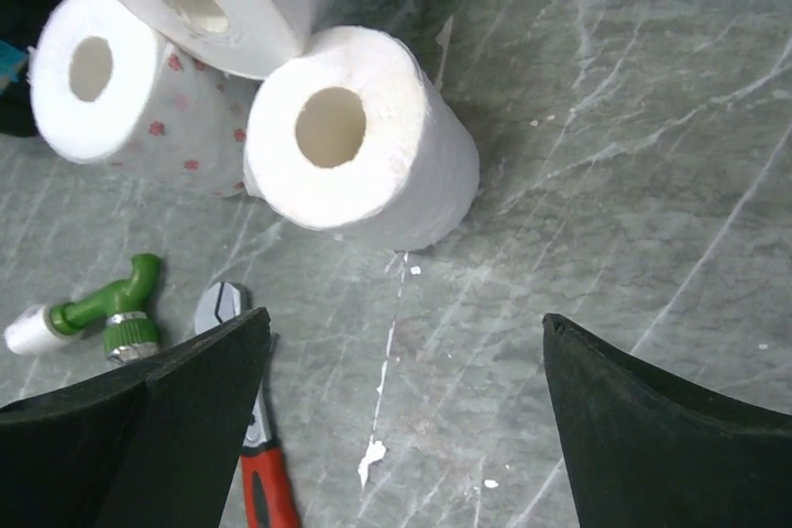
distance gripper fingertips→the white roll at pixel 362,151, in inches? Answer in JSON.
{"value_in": 4.3}
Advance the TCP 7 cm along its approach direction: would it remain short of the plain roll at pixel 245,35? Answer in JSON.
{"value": true}
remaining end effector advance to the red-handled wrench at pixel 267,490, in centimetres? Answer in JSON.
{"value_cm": 1.1}
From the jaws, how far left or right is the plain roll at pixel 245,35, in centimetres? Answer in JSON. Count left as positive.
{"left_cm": 8.5}
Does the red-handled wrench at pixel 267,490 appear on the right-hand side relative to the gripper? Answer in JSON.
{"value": false}
